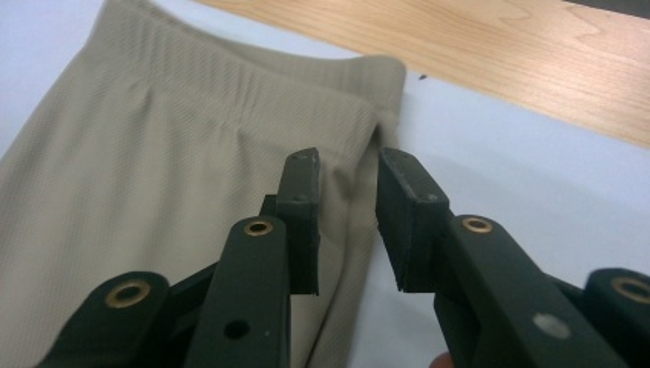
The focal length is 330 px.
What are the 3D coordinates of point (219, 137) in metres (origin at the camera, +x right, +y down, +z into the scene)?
(-0.043, -0.019, 0.137)

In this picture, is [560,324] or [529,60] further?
[529,60]

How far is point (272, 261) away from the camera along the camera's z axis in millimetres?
62

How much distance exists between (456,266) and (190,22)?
0.194 m

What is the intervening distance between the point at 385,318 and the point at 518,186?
0.069m

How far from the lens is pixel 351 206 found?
0.117 m

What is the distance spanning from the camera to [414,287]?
80 millimetres

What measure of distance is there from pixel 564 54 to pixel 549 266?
12.4 centimetres

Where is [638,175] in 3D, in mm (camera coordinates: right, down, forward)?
(113, -3, 119)

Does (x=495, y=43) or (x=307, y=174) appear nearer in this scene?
(x=307, y=174)

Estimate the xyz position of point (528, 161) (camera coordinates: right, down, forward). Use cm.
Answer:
(7.8, -0.8, 12.6)

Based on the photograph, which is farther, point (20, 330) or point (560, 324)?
point (20, 330)

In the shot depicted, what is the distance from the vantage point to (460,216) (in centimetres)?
7.6

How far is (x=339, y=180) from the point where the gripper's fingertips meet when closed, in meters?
0.010

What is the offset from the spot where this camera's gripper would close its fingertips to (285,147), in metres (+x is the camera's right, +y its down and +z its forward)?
(-0.024, -0.020, 0.015)

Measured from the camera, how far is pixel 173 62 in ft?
0.530

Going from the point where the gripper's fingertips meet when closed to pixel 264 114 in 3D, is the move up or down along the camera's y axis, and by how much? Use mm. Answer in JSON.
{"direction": "up", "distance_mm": 35}

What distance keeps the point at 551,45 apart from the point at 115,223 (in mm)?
221

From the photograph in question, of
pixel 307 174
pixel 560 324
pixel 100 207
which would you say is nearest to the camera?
pixel 560 324

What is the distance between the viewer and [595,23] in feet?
0.586

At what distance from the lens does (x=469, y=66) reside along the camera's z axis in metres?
0.176

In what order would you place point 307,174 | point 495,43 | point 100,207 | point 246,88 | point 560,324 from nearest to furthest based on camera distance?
1. point 560,324
2. point 307,174
3. point 100,207
4. point 246,88
5. point 495,43

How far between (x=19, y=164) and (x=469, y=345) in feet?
0.582

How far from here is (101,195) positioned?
0.125 m

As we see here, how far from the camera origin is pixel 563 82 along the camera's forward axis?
16.4 cm

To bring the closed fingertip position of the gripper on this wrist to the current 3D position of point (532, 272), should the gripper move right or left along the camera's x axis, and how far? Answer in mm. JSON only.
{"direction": "right", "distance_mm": 27}

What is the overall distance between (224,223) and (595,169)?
13.6 cm
